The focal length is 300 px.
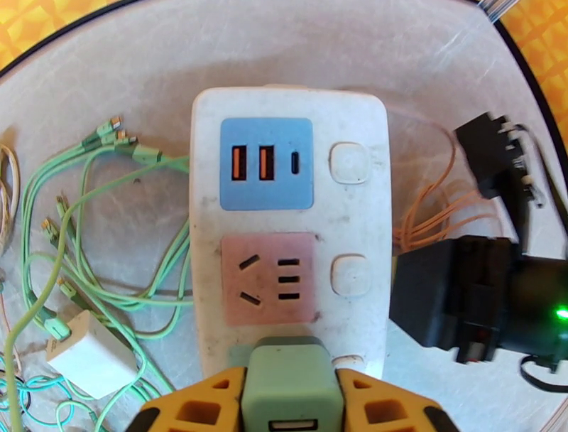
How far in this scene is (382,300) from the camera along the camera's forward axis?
0.11 m

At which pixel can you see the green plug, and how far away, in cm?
(287, 369), 7.9 cm

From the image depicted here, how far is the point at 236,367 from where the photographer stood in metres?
0.09

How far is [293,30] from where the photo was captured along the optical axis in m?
0.23

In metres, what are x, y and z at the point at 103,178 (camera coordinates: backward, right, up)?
(-0.197, -0.142, 0.038)

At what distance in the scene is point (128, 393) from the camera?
18.1 cm

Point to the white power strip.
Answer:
(358, 213)

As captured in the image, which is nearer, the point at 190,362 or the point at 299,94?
the point at 299,94

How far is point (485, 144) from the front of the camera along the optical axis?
5.59 inches

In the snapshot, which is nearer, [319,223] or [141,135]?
[319,223]

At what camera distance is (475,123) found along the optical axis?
0.15 m

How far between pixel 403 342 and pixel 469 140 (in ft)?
0.54

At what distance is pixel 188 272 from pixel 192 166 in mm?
115

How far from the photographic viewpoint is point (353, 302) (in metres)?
0.11

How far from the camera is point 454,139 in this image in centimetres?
24.8

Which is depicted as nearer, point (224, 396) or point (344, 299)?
point (224, 396)

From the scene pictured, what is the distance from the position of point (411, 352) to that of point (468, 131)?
17.7 centimetres

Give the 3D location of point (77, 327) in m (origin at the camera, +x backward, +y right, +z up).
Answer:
(-0.143, -0.131, -0.062)

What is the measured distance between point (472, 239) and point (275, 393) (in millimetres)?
126
